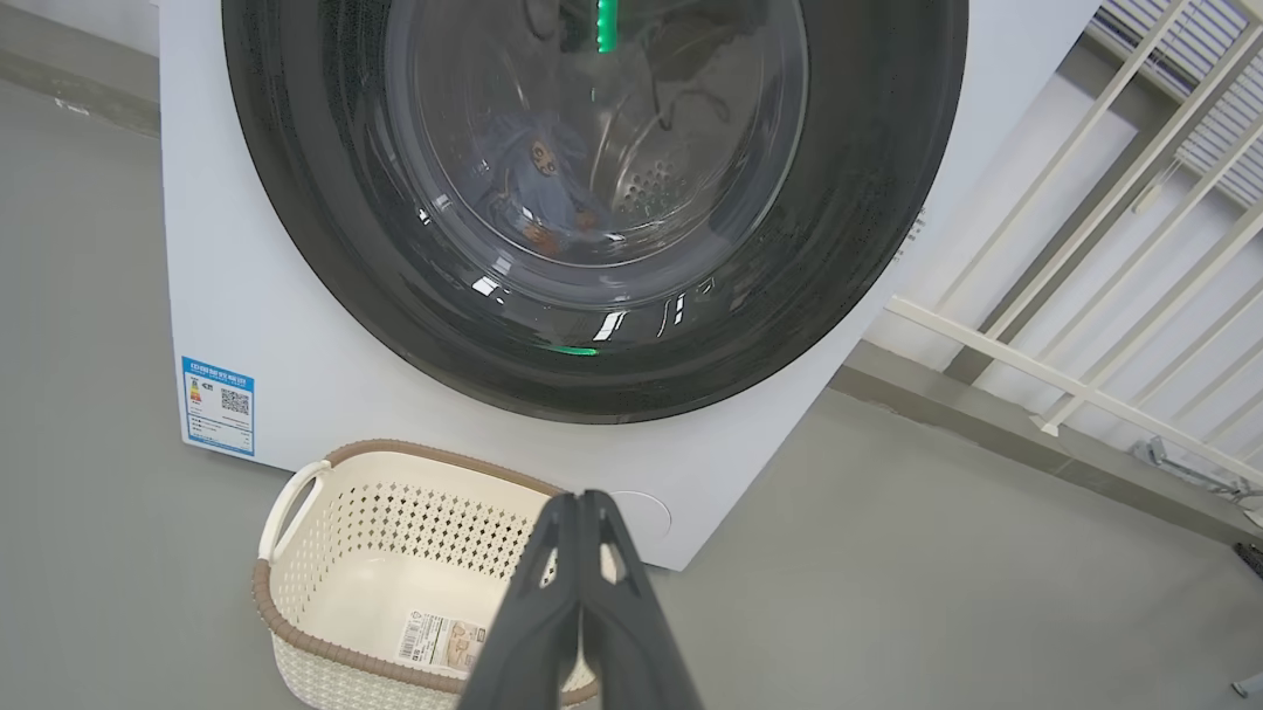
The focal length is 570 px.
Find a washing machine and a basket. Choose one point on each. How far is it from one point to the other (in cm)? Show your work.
Washing machine: at (423, 218), depth ≈ 43.4 cm
Basket: at (387, 563), depth ≈ 56.7 cm
Offset across the image ≈ 31.1 cm
Depth offset = 56.7 − 43.4 = 13.3 cm
Total distance = √(offset across the image² + depth offset²) = √(31.1² + 13.3²) = 33.8 cm
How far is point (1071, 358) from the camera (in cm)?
150.3
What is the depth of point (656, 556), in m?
0.666
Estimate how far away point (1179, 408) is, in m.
1.598
